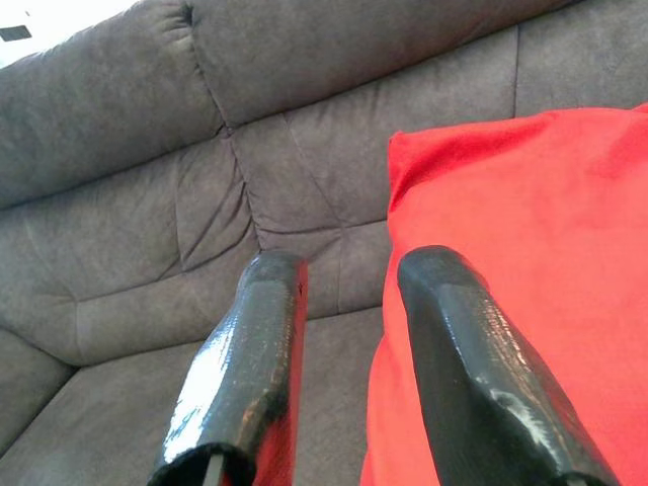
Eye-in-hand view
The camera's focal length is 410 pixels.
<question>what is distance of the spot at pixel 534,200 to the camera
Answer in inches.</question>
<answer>16.9 inches.</answer>
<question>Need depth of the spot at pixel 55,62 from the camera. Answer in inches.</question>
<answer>23.8 inches.</answer>
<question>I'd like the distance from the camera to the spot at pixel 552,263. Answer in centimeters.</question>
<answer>36.9 centimeters.</answer>
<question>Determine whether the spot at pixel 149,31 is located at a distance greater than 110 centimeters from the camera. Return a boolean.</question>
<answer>False</answer>
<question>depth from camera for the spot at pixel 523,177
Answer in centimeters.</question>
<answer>45.6 centimeters.</answer>
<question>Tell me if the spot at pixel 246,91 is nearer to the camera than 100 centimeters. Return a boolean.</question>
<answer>True</answer>
